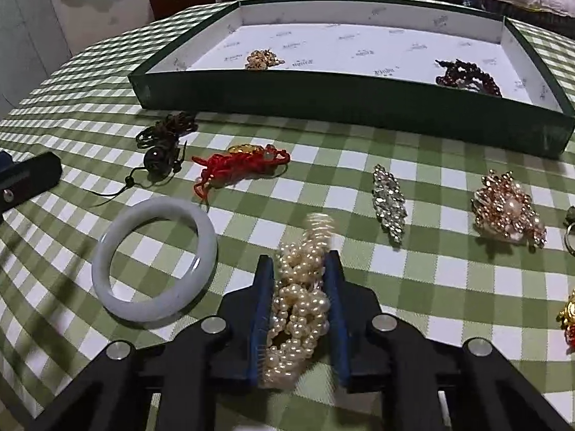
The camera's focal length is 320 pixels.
- Please say whether the crystal clip at pixel (388, 200) appears left or right of the red charm at pixel (228, 167) in the photo.
- Right.
- Consider the tray at pixel (359, 56). Is the red charm at pixel (228, 167) to its right or its left in the image?
- Left.
- To get to the pearl brooch at pixel (299, 314) in this view, which way must the crystal clip at pixel (388, 200) slide, left or right?
- Left.
- Would carrying the pearl brooch at pixel (299, 314) to the tray at pixel (359, 56) move it farther from the camera or closer to the camera?
- Farther.
- Looking at the gripper camera image, is the crystal clip at pixel (388, 200) narrower than 30 mm? Answer yes or no.
- Yes.
- To place the red charm at pixel (228, 167) at the pearl brooch at pixel (299, 314), would a person move it down or up in the picture?
- Down.
- If the red charm at pixel (228, 167) stays put, does the pearl brooch at pixel (299, 314) need a nudge closer to the camera or farther from the camera to meet it?
- Farther.
- The crystal clip at pixel (388, 200) is where the tray at pixel (359, 56) needs to go. Does it have to move closer to the camera or farther from the camera?
- Closer.
